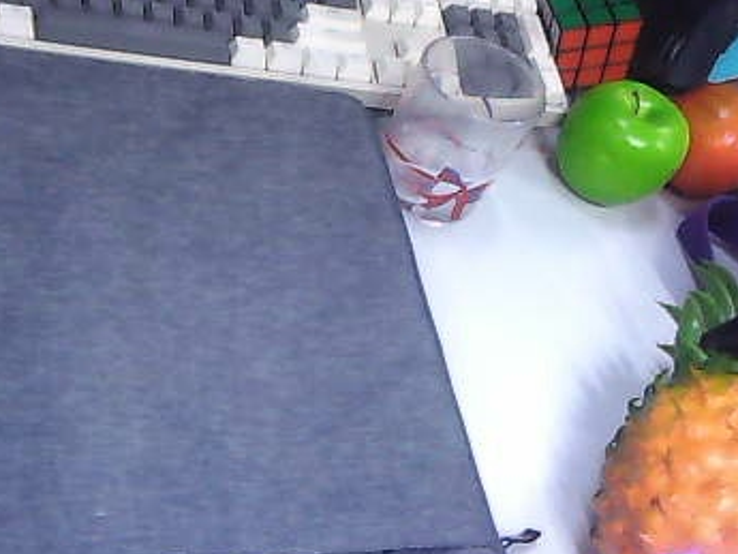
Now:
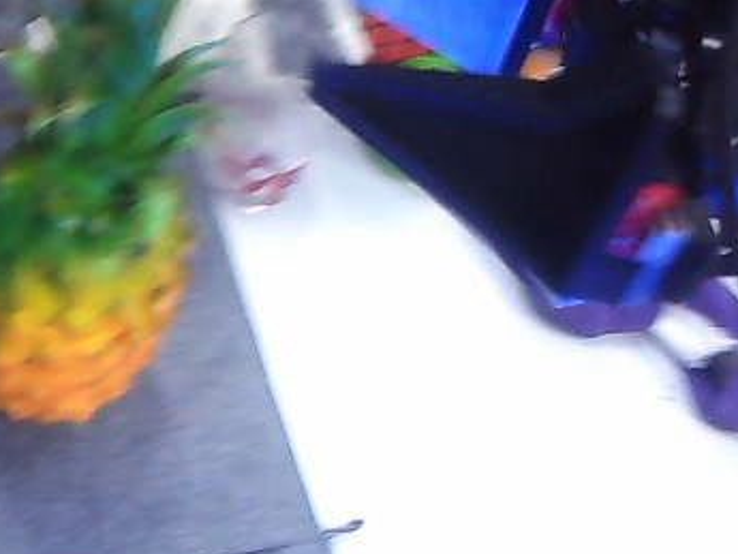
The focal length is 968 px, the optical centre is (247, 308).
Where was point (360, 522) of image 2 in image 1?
[536, 534]
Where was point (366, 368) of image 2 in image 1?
[545, 386]
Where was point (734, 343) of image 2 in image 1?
out of view
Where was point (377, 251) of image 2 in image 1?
[560, 272]
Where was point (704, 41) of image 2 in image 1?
out of view
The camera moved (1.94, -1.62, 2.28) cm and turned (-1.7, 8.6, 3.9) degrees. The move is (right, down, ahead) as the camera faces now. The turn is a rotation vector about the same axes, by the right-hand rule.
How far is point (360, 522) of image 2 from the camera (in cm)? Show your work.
Match in image 1: (536, 534)
Lens distortion: small
Corrected for the turn = (536, 534) rotated by (1.7, -8.6, -3.9) degrees = (395, 482)
Disparity in y = 482 - 522 = -40 px
Pixels from centre = 482 - 308 = 174 px
Depth = (focal length × move down - pixels from centre × move ahead) / disparity = (968 × (-1.62) - 174 × 2.28) / (-40) = (-1568.16 - 396.72) / (-40) = -1964.88 / (-40) = 49.1 cm
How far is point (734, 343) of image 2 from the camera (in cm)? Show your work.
Match in image 1: out of view, so can't triangulate
Depth by eye ≈ 63.6 cm
